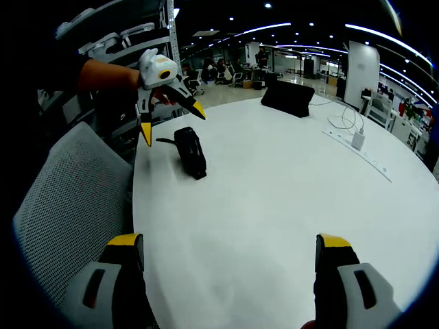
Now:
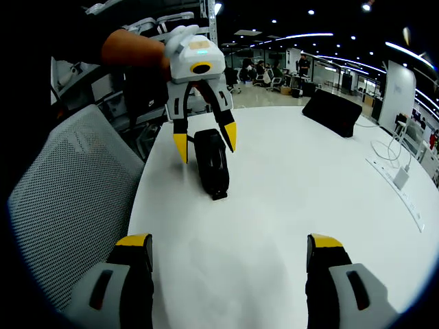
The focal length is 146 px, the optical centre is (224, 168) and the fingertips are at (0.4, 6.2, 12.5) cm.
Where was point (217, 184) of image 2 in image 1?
[197, 167]
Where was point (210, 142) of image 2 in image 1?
[187, 136]
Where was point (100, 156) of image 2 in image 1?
[94, 166]
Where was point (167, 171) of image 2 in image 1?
[154, 167]
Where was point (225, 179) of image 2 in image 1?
[202, 162]
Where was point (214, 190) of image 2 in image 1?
[196, 171]
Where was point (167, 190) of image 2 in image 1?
[157, 181]
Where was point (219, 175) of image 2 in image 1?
[198, 160]
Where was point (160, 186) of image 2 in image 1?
[151, 180]
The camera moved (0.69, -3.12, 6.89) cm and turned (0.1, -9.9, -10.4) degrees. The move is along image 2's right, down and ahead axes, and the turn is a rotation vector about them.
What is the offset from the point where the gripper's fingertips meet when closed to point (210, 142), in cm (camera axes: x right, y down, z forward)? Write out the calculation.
In image 1: (187, 136)
Lens distortion: small
With the camera's turn undone = (187, 136) rotated by (-0.1, 9.9, 10.4) degrees = (219, 133)
Parallax in x = 219 - 210 = 9 px, too small to triangulate
Estimated depth ≈ 20.4 cm
Right of the camera ≈ -2.1 cm
Down from the camera ≈ -3.7 cm
Offset = (right, down, depth) - fingertips = (-2.1, -3.7, 20.4) - (0.4, 6.2, 12.5) = (-2.5, -9.9, 7.9) cm
Between the fingers? no
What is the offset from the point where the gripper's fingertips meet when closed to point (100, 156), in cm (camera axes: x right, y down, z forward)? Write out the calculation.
In image 1: (94, 166)
Lens distortion: large, but it has little effect on this depth
With the camera's turn undone = (94, 166) rotated by (-0.1, 9.9, 10.4) degrees = (136, 148)
Parallax in x = 136 - 100 = 36 px
Pixels from centre = 136 - 224 = -88 px
Depth = (focal length · move right - pixels from centre · move ahead) / parallax = (146 · 0.69 - (-88) · 6.89) / 36 = (100.74 - (-606.32)) / 36 = 707.06 / 36 = 19.6 cm
Right of the camera ≈ -23.0 cm
Down from the camera ≈ -2.2 cm
Offset = (right, down, depth) - fingertips = (-23.0, -2.2, 19.6) - (0.4, 6.2, 12.5) = (-23.4, -8.4, 7.1) cm
Between the fingers? no
